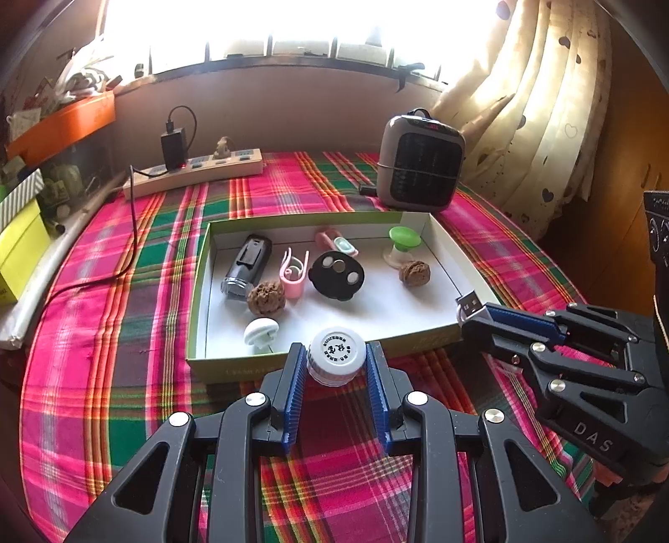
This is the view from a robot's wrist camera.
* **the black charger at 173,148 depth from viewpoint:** 32 centimetres
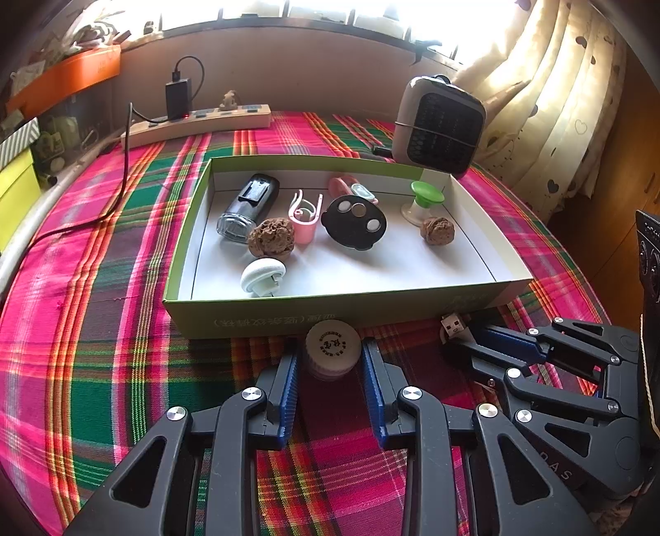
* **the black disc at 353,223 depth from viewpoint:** 18 centimetres
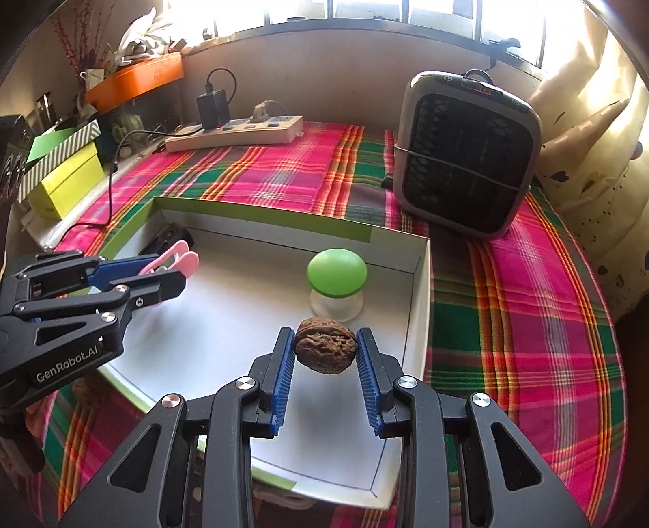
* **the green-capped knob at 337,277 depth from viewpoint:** 13 centimetres
